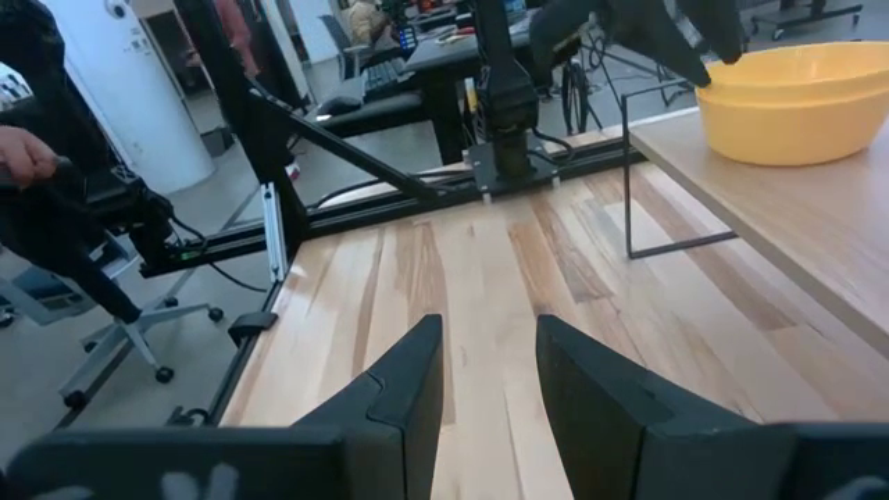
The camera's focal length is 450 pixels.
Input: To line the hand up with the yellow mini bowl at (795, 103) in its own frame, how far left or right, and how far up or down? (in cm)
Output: 20.1 to the right, then 4.5 up
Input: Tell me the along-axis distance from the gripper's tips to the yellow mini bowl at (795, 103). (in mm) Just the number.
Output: 191
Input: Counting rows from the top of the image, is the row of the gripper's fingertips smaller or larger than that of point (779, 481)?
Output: smaller
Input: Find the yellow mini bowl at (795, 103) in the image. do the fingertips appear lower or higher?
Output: lower
